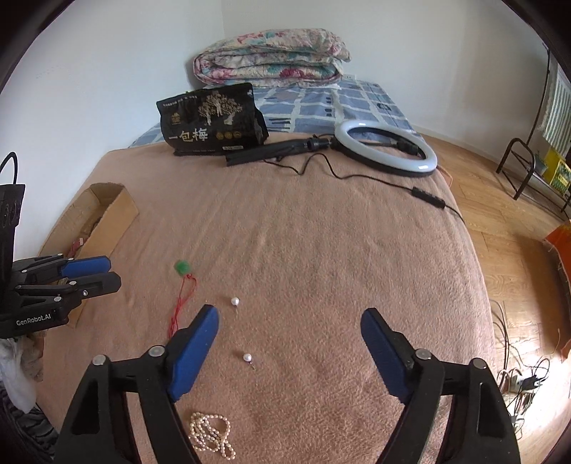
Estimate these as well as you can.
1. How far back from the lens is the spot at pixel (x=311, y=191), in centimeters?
34.3
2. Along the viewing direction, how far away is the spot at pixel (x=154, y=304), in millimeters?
233
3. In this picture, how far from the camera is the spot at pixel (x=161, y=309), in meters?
0.230
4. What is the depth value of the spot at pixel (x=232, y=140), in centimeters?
39.2
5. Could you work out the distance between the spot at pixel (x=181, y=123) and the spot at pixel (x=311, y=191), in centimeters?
32.3
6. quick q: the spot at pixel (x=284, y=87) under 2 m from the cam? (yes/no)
Yes.
